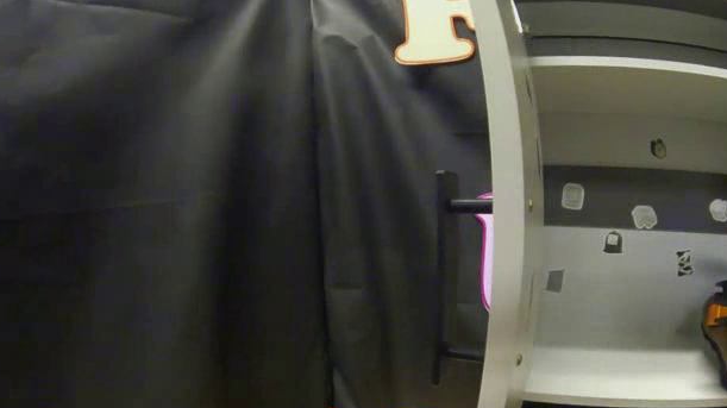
**Question:** Which lies at a shorter distance from the camera: the spot at pixel <83, 127> or the cabinet at <652, 220>?
**Answer:** Should be the spot at pixel <83, 127>.

**Question:** Which sits in front relative to the camera, the spot at pixel <101, 345> or the spot at pixel <315, 238>?
**Answer:** The spot at pixel <101, 345> is nearer.

**Question:** Tell which is farther away: the spot at pixel <62, 51> or the spot at pixel <419, 274>.
**Answer:** Farther: the spot at pixel <419, 274>

**Question:** Is the spot at pixel <305, 120> out past 0.4 m from the camera? Answer yes or no.
**Answer:** yes

**Question:** how far the cabinet at <652, 220> from the spot at pixel <62, 51>
Give it in m.
**Answer:** Estimated: 0.975 m.

**Question:** Check whether the distance from the camera to the spot at pixel <482, 83> exceeds 0.34 m. Answer yes or no.
**Answer:** yes

**Question:** Estimate the real-world distance between the spot at pixel <101, 345> and the spot at pixel <83, 127>. Give it in m.
**Answer:** Roughly 0.339 m.

